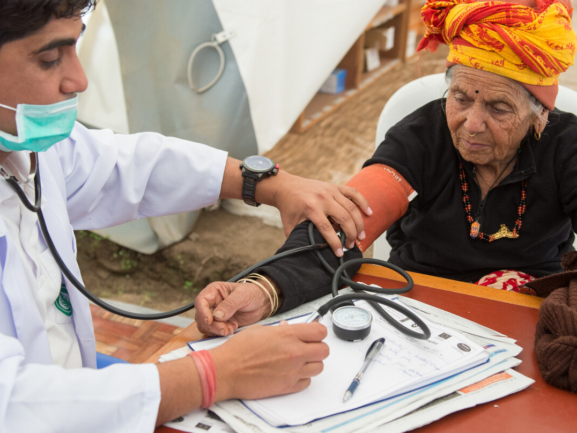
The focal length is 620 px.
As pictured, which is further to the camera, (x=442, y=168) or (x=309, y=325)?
(x=442, y=168)

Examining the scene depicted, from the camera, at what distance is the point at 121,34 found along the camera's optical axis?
2.40 m

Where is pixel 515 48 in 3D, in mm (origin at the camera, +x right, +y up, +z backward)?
(431, 320, -1171)

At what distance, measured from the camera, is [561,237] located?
56.8 inches

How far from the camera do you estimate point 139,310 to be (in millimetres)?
2593

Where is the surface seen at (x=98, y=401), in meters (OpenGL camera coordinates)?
(-0.23, -0.22, -0.75)

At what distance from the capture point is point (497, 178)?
1.41 metres

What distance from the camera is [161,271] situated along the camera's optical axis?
283 centimetres

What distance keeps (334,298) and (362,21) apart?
173 centimetres

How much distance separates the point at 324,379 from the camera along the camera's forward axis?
2.88 ft

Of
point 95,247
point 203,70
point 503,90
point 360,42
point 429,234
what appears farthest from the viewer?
point 360,42

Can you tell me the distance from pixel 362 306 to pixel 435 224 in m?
0.48

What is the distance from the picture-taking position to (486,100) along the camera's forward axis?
1.27 m

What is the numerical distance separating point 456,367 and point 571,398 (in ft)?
0.56

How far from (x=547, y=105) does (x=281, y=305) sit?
692 millimetres

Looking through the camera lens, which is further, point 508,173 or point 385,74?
point 385,74

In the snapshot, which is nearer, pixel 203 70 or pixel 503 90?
pixel 503 90

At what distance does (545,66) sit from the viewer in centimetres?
120

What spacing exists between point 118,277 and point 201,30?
3.96ft

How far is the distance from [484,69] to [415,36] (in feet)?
13.5

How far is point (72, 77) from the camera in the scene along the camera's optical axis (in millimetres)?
925

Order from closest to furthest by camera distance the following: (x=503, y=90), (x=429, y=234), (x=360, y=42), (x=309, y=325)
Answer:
(x=309, y=325), (x=503, y=90), (x=429, y=234), (x=360, y=42)

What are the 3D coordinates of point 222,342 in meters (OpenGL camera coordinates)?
(-0.10, -0.19, -0.95)
